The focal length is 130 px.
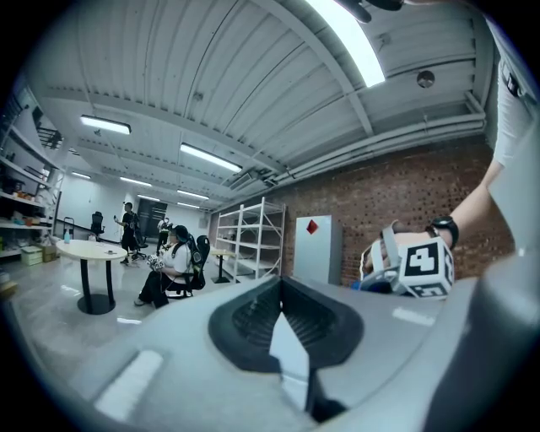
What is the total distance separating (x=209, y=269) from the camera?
129.95 inches

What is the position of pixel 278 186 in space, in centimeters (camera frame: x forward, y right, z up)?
(313.1, 8.3, 64.6)

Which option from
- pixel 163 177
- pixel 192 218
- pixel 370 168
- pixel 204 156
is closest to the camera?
pixel 370 168

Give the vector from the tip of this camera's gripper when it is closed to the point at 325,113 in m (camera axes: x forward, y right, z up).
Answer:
(1.228, 0.649, 1.347)

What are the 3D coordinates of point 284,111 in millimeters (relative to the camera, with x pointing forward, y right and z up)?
(1404, 131, 1325)

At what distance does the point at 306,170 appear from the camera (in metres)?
2.17

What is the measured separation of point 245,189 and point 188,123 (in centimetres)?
234.1

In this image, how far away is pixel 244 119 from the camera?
1554mm

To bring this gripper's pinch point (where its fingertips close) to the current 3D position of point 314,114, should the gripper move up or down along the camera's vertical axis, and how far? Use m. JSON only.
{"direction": "up", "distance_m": 1.305}

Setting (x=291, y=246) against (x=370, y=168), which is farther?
(x=291, y=246)

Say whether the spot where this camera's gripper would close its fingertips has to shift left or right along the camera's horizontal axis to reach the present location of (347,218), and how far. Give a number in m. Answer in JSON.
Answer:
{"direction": "right", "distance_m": 1.088}

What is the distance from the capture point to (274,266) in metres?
2.35

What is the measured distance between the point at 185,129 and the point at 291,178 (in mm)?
2028

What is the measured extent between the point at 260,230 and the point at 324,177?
152.3 cm

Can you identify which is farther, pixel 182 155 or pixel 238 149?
pixel 182 155

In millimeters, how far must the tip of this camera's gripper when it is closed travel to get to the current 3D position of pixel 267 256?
2936

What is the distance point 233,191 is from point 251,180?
149.3 cm

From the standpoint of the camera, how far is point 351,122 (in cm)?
138.5

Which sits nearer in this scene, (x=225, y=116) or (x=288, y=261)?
(x=225, y=116)

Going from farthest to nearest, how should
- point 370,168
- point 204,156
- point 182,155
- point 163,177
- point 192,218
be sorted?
1. point 192,218
2. point 163,177
3. point 182,155
4. point 204,156
5. point 370,168

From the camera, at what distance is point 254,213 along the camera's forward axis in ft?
10.45

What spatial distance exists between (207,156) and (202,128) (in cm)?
46.2

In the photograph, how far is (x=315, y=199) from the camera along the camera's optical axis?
7.436 feet

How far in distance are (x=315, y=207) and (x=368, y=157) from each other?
1200mm

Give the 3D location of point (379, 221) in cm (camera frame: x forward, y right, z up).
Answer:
(141.1, 139.3, -11.9)

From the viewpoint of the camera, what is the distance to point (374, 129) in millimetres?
1382

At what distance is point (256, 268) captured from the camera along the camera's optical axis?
2.07 m
